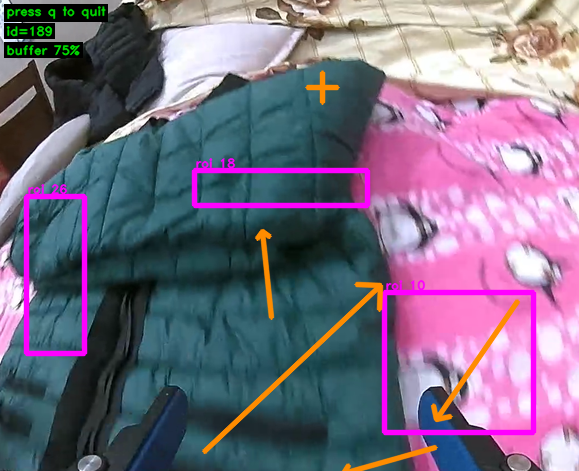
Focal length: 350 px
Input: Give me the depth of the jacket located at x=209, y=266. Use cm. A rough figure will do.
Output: 27 cm
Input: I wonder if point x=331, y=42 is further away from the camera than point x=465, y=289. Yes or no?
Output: Yes
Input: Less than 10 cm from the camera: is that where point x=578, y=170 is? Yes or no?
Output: No
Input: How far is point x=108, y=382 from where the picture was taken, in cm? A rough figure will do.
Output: 24 cm
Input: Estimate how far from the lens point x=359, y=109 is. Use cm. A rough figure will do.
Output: 29 cm
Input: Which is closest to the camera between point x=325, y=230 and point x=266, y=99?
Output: Point x=325, y=230
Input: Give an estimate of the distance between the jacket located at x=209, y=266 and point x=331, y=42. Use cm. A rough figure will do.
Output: 75 cm
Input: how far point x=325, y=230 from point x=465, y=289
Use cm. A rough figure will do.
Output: 11 cm
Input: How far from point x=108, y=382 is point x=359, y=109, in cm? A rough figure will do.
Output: 31 cm
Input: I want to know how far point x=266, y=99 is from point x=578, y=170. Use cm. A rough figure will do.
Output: 36 cm
